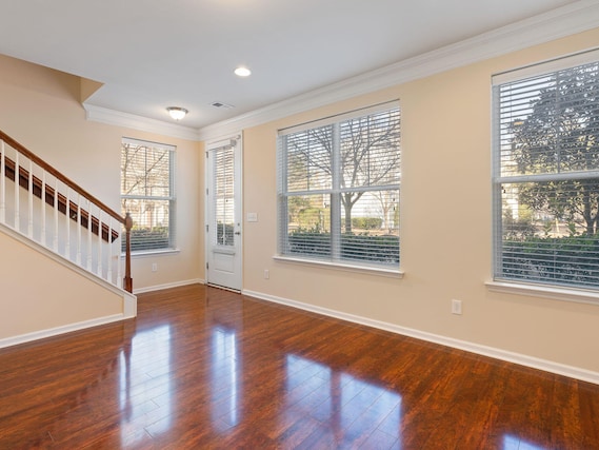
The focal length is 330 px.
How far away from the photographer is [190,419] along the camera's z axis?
1872 mm

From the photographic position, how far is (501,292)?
2665 mm

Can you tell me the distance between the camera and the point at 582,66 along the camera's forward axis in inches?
93.6

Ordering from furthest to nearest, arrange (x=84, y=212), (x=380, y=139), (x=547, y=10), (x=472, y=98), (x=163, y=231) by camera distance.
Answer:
1. (x=163, y=231)
2. (x=84, y=212)
3. (x=380, y=139)
4. (x=472, y=98)
5. (x=547, y=10)

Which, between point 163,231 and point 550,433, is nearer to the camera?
point 550,433

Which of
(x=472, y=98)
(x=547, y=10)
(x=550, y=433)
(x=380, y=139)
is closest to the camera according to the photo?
(x=550, y=433)

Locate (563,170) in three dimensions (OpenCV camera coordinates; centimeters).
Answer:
(197, -41, 243)

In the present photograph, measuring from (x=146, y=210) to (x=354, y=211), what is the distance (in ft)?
10.7

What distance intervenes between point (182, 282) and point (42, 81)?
3282 mm

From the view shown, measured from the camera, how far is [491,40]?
2.67 m

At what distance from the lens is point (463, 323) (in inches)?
113

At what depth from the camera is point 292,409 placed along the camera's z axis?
1.98m

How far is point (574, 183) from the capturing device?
2405mm

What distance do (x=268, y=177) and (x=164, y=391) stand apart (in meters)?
2.95

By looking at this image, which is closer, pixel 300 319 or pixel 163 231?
pixel 300 319

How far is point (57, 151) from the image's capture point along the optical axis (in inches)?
163

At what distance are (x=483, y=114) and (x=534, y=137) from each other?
0.42 meters

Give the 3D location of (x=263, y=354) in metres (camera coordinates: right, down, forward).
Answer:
(-0.30, 1.09, 2.77)

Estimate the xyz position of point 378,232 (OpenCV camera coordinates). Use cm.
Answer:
(84, 8, 349)

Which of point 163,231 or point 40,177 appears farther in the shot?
point 163,231

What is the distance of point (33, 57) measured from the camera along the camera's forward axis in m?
3.08

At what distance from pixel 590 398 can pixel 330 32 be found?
3.15 m

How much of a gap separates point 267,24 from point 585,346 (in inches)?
131
